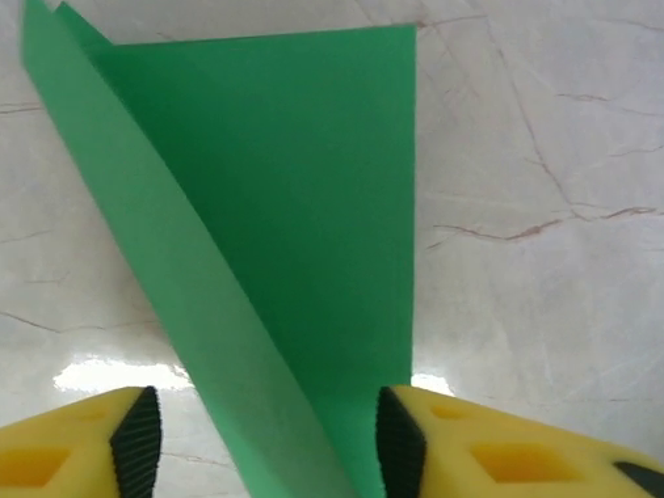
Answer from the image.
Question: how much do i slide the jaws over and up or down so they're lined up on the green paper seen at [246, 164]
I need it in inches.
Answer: 0.2 to the left; 1.3 up

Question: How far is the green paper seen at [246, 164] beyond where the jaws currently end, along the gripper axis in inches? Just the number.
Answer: 1.5

